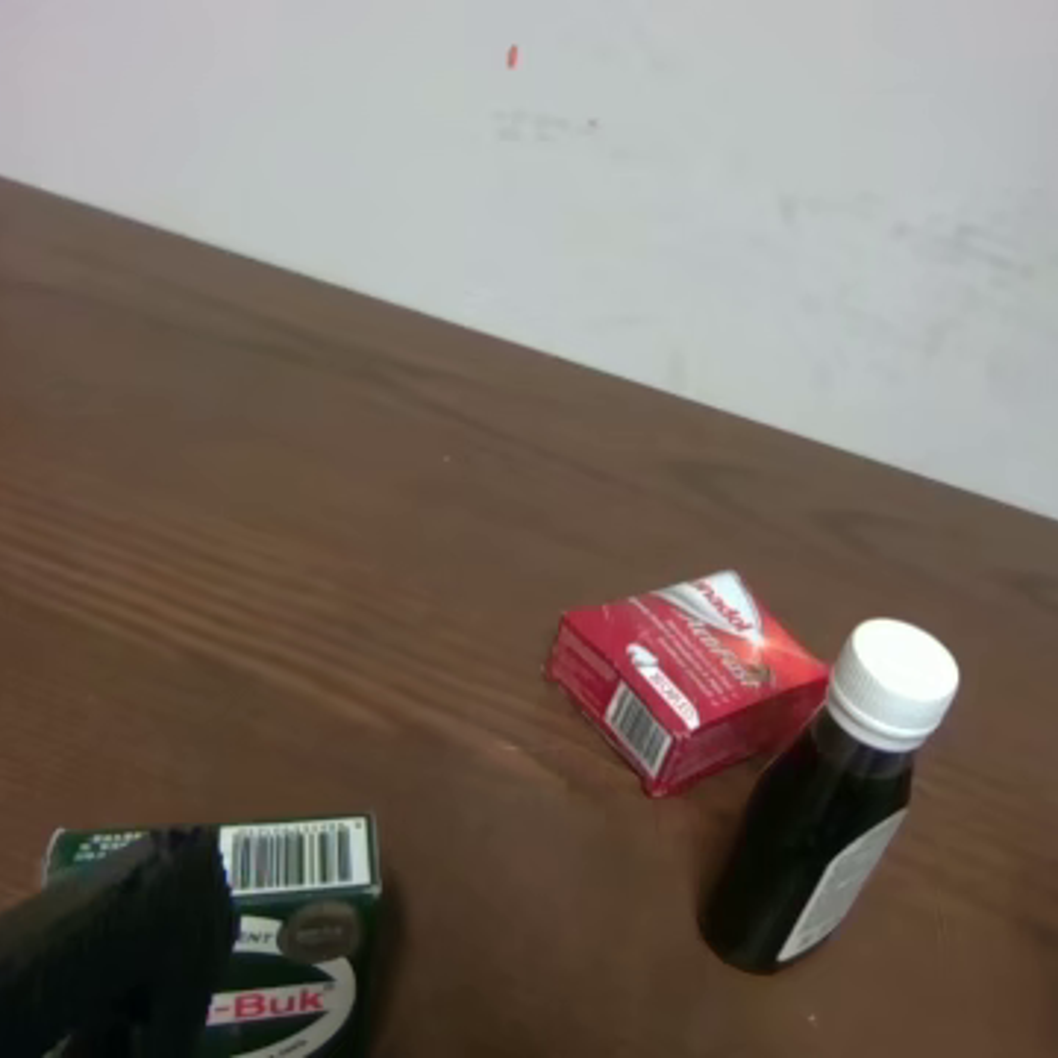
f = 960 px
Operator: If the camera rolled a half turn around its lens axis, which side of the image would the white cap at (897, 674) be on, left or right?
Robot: left
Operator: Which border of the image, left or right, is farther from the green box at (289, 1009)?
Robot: right
